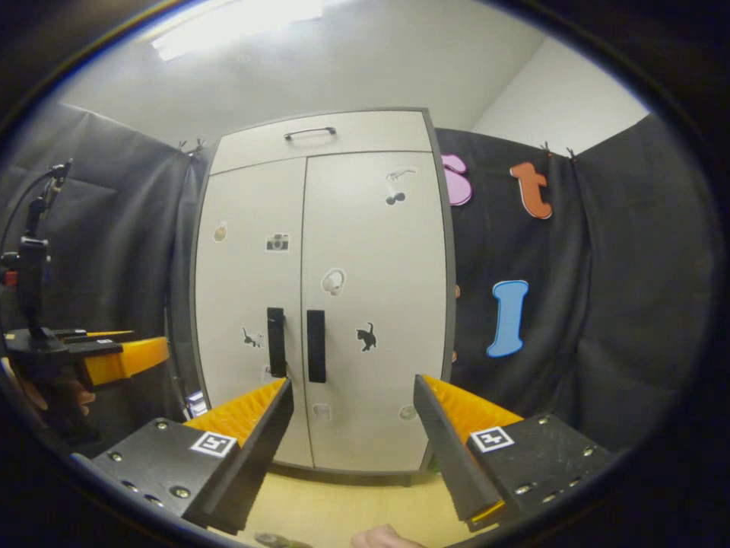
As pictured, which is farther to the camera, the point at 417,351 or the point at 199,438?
the point at 417,351

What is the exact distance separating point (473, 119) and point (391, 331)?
8.400 ft

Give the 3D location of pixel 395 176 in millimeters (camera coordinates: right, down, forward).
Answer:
(57, -196, 399)

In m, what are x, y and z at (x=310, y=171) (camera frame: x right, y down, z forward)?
(-0.098, -0.217, 0.411)

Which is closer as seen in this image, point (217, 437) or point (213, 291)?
point (217, 437)

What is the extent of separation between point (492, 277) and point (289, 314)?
664 millimetres

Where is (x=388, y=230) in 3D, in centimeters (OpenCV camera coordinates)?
(3.8, -8.0, 38.9)

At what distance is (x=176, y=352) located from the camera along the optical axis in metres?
0.668

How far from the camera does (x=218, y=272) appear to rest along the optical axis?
39.4 centimetres

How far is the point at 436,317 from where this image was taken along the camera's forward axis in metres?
0.372

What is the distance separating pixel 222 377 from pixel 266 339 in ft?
0.483

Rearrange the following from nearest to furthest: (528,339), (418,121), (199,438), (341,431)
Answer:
1. (199,438)
2. (341,431)
3. (418,121)
4. (528,339)

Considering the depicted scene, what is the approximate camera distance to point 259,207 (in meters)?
0.401

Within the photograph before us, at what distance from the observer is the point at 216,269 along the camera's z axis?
39.5 cm

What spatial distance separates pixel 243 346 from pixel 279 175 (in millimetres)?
365

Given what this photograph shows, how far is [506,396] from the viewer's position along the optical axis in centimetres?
72.3

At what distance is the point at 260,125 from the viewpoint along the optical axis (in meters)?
0.447

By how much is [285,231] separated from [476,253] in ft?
2.020

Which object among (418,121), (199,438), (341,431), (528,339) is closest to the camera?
(199,438)

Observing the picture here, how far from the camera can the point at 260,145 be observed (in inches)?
17.29

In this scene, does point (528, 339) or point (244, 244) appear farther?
point (528, 339)

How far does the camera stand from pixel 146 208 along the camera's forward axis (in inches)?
22.96

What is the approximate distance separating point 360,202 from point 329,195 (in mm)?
57
